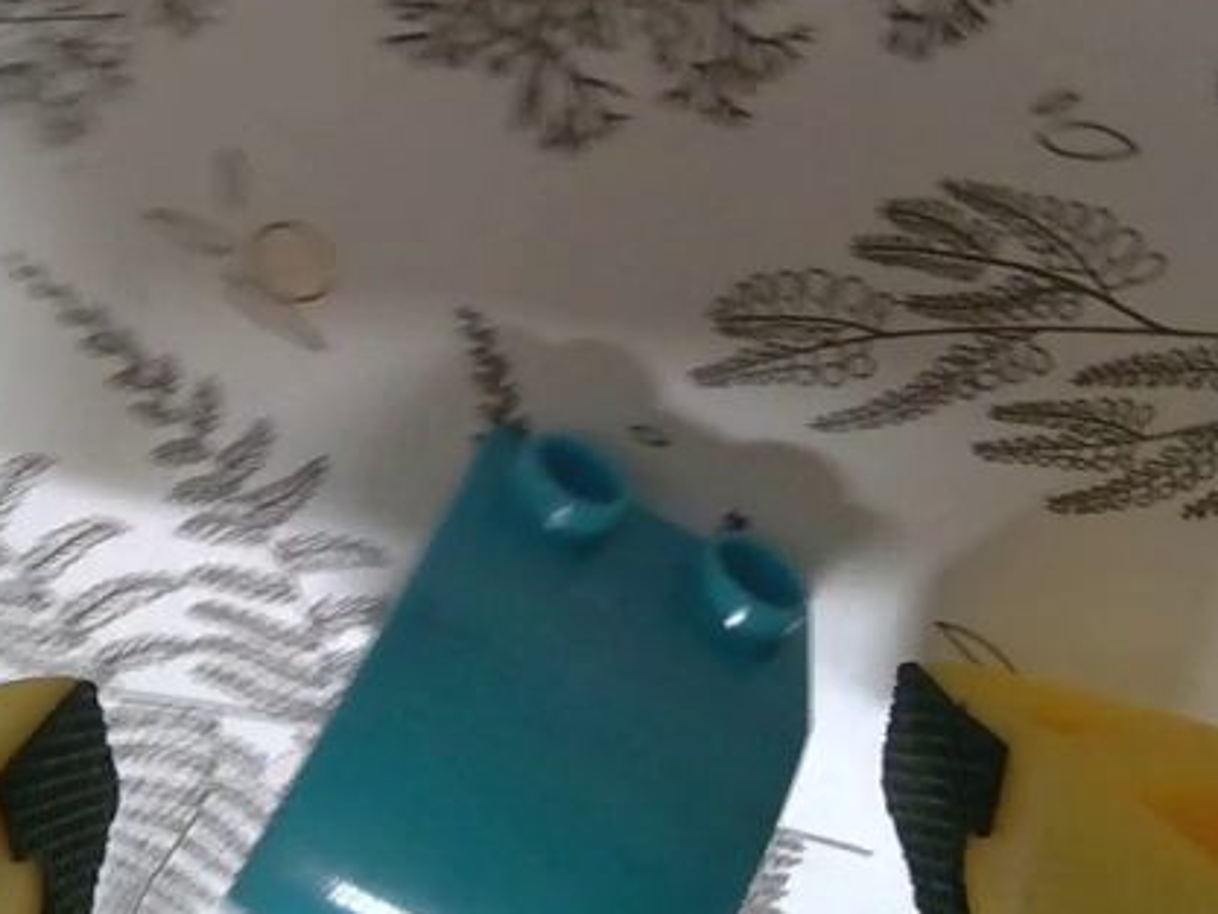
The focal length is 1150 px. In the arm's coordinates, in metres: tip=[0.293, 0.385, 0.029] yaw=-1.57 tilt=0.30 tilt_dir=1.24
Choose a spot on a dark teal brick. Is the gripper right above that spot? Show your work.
Dark teal brick: pixel (550, 743)
Going straight down, the gripper lands at: (499, 722)
Offset right in the image ~ 0.007 m
Offset up in the image ~ 0.008 m
Image right, in the arm's axes = (cos(yaw), sin(yaw)) = (cos(-1.57), sin(-1.57)) = (0.001, -1.000)
Image up, in the arm's axes = (-sin(yaw), cos(yaw)) = (1.000, 0.001)
Move = offset right * image right + offset up * image up = 0.007 * (0.001, -1.000) + 0.008 * (1.000, 0.001) = (0.008, -0.007) m
Target = tip + move = (0.293, 0.385) + (0.008, -0.007) = (0.301, 0.378) m
Length of the move = sqrt(0.008**2 + (-0.007)**2) = 0.011 m
Lined up (within 0.02 m)? 0.011 < 0.02, so yes
